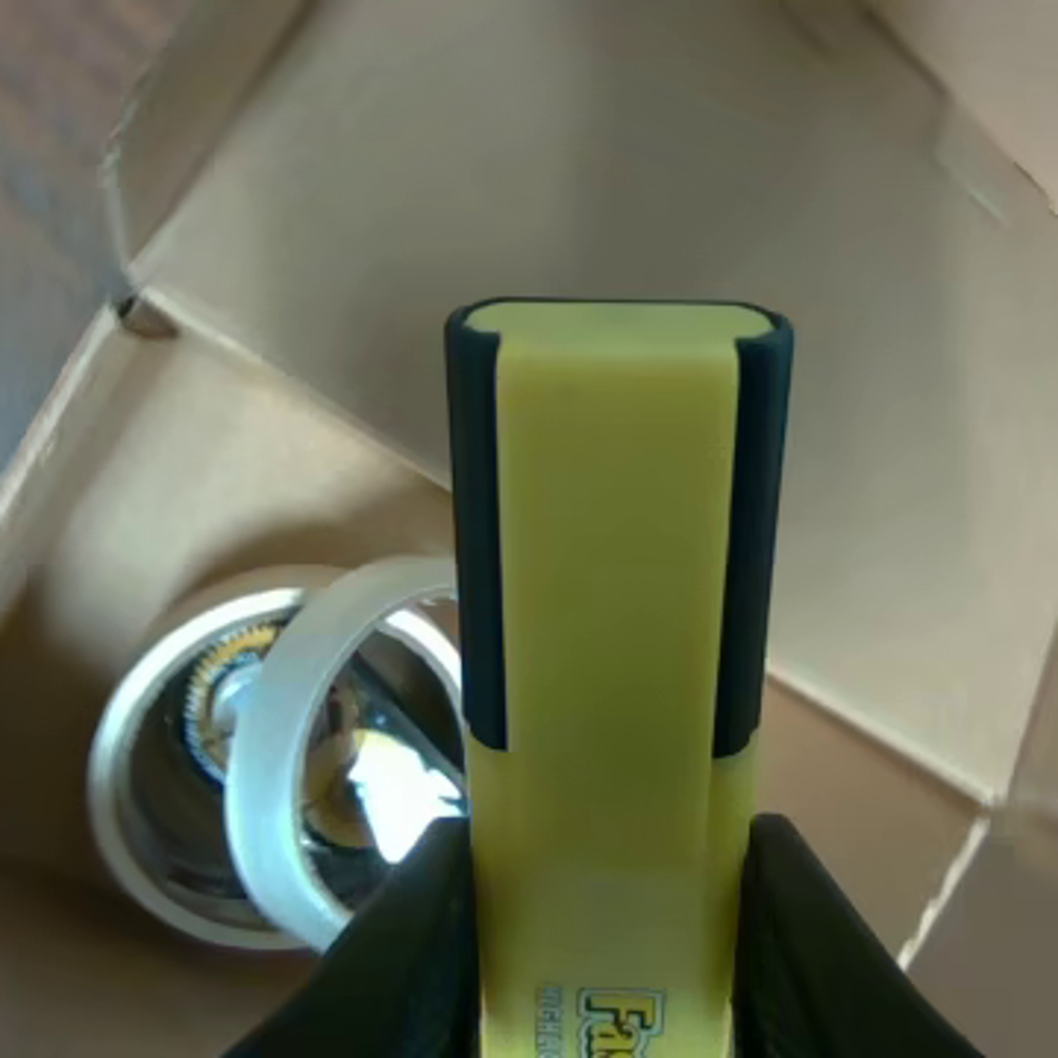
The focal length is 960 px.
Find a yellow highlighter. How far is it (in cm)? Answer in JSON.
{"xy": [612, 395], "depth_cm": 6.8}
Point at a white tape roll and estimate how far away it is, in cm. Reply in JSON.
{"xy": [360, 606], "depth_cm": 19.6}
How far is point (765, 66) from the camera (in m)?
0.254
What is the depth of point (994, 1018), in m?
0.360
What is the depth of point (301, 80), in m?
0.215
